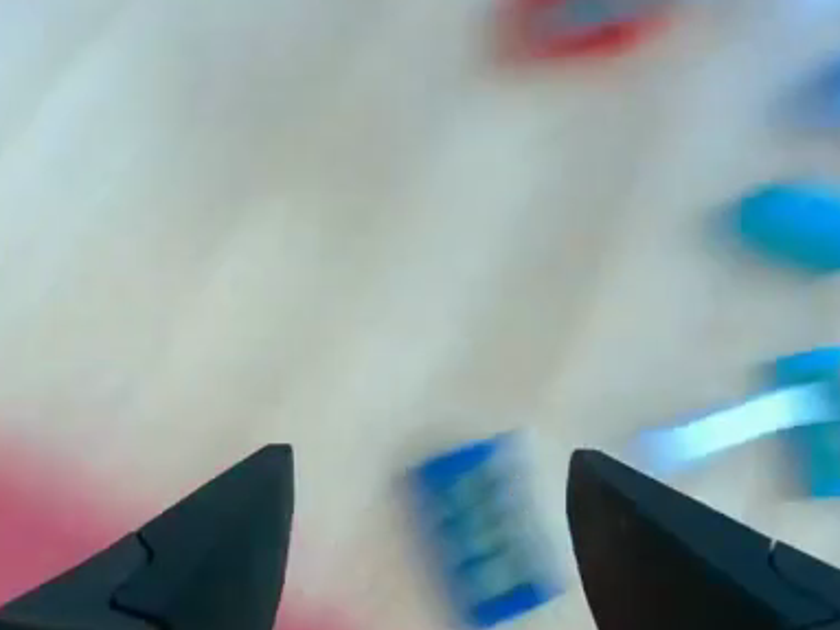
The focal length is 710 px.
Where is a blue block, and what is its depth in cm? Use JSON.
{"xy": [470, 501], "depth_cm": 27.1}
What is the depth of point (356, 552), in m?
0.258
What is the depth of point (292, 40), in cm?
30.1
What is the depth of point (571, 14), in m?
0.335
